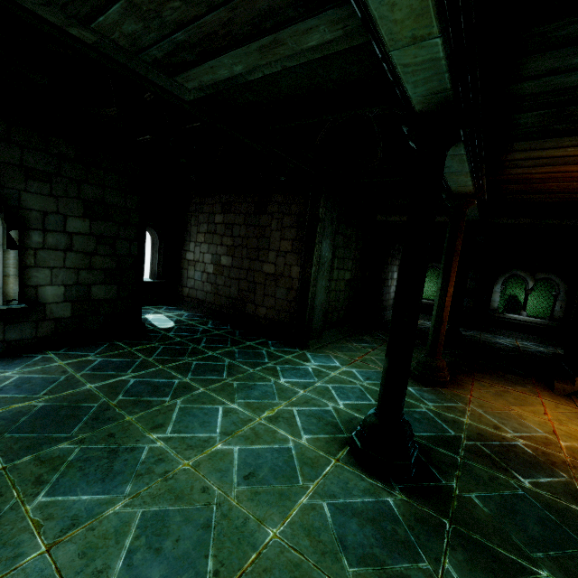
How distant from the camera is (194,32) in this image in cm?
268

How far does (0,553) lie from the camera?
2148 mm

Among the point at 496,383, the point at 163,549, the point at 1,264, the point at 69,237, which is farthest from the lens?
the point at 496,383

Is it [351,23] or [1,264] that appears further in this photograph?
[1,264]

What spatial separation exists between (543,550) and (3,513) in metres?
4.81

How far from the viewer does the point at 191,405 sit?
4.40 m

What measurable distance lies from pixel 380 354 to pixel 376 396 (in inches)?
110

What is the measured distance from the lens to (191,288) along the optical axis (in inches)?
435

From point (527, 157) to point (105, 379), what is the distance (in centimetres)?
776

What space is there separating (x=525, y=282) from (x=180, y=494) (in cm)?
1497

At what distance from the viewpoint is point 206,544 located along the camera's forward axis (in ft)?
7.82

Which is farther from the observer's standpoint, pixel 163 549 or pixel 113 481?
pixel 113 481

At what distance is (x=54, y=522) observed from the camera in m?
2.42

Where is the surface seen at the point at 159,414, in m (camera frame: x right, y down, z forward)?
(-1.84, 1.77, 4.10)

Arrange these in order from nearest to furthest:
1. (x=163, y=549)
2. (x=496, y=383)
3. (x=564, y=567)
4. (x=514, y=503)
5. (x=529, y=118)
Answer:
(x=163, y=549), (x=564, y=567), (x=514, y=503), (x=529, y=118), (x=496, y=383)

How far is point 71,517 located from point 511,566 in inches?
150

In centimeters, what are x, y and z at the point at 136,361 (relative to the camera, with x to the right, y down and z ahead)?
(-302, 144, 574)

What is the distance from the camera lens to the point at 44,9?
274 cm

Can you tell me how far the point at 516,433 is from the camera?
4.67 meters

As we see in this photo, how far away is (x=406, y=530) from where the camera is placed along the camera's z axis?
272cm

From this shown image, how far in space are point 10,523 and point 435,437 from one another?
16.0ft

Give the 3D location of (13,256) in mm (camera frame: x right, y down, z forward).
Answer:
(-5031, -585, 5270)

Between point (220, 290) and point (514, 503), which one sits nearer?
point (514, 503)
